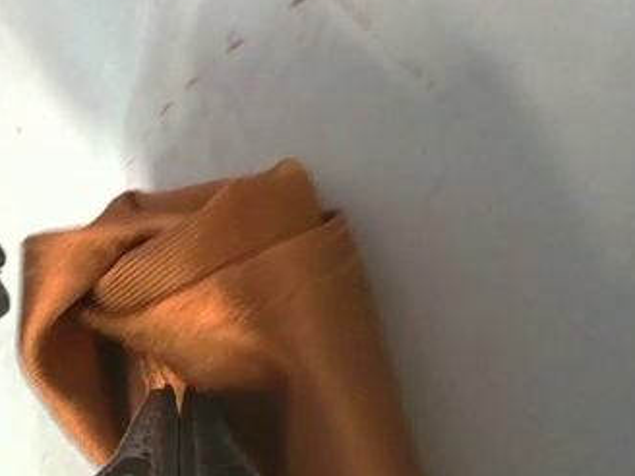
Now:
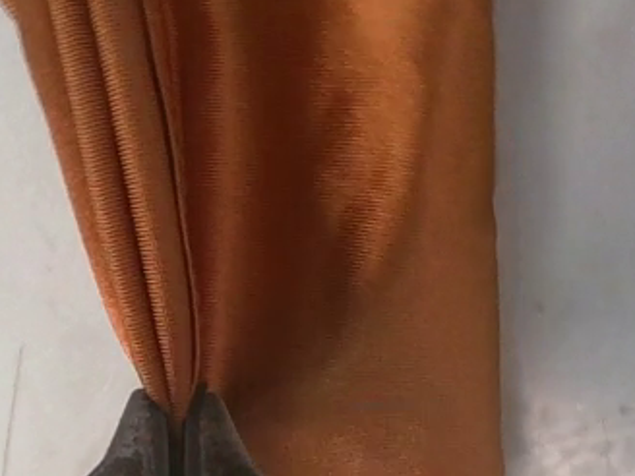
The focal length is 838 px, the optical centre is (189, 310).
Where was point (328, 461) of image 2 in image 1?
out of view
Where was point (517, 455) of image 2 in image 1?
out of view
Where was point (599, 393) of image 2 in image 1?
out of view
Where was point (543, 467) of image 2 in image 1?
out of view
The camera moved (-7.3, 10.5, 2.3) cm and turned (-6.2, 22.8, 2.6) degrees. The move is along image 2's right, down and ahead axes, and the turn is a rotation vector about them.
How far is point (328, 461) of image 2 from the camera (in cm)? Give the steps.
In image 1: out of view, so can't triangulate
Depth by eye ≈ 15.7 cm
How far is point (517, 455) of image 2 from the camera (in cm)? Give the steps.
In image 1: out of view, so can't triangulate
Depth by eye ≈ 15.6 cm
